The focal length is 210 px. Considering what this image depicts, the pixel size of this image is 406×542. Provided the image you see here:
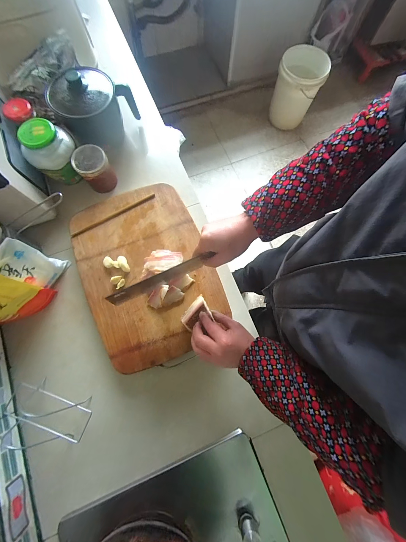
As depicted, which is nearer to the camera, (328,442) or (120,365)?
(328,442)

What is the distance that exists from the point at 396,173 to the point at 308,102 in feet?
5.940

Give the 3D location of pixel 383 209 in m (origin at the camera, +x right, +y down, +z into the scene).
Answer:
(0.167, -0.057, 0.196)

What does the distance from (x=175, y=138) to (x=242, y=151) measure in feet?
3.198

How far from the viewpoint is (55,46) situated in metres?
0.562

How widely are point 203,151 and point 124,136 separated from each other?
1018 mm

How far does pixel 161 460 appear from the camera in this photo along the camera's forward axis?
0.453 meters

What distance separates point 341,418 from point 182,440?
1.116ft

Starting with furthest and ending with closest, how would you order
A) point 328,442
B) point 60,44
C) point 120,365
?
point 60,44, point 120,365, point 328,442

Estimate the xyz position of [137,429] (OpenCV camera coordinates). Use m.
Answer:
(-0.149, 0.358, 0.478)

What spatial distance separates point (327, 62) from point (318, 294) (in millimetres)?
1801

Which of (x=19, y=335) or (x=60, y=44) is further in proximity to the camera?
(x=60, y=44)

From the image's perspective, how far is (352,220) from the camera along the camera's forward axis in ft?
0.754

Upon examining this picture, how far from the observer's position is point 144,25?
1.366 meters

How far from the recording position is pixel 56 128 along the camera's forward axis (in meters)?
0.520

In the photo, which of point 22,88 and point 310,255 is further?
point 22,88

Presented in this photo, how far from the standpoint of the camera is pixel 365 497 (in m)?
0.251

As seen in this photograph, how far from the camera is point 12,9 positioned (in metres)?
0.485

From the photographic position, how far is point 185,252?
0.526 m

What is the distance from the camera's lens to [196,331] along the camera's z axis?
1.338 ft

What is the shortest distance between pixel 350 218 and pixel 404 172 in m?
0.059

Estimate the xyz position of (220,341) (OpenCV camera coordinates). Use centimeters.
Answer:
(3.0, 12.3, 37.0)

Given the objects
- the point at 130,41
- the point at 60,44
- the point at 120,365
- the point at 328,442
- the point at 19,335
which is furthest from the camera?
the point at 130,41
